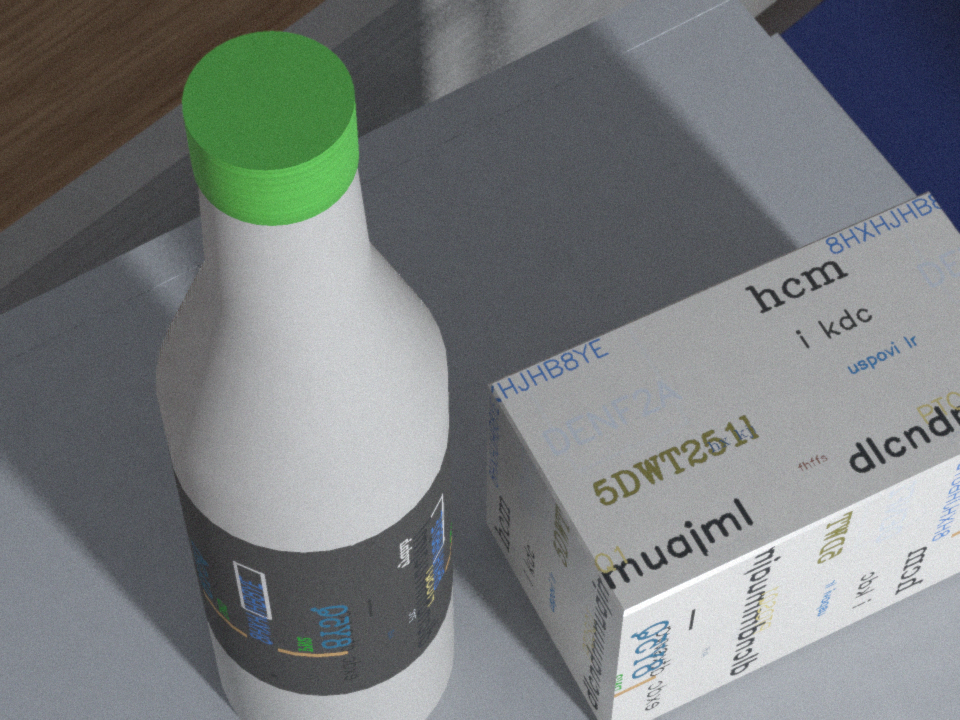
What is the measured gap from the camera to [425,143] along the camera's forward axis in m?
0.712

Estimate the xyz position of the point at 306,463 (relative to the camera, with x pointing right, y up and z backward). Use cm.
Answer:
(-3.4, -2.0, -49.2)

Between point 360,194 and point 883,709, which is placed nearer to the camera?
point 360,194

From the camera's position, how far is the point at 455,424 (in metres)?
0.665

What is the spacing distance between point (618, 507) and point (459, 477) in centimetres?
9.5

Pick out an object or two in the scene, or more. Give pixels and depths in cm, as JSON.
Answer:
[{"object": "bottle", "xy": [306, 407], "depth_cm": 48.3}]

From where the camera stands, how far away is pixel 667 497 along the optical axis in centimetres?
57.1

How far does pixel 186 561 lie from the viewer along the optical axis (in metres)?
0.645

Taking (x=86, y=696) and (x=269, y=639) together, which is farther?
(x=86, y=696)

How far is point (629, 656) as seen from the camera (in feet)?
1.897

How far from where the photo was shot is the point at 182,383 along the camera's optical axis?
49.6 cm

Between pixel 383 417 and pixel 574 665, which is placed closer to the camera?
pixel 383 417

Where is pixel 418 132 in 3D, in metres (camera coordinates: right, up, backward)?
(-0.018, 0.065, -0.714)

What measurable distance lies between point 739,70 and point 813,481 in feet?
0.620

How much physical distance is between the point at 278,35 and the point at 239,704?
0.224 m

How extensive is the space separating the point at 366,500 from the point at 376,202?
21.0 cm

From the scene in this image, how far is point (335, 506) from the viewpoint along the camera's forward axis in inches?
19.78

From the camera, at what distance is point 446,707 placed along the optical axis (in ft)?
2.046
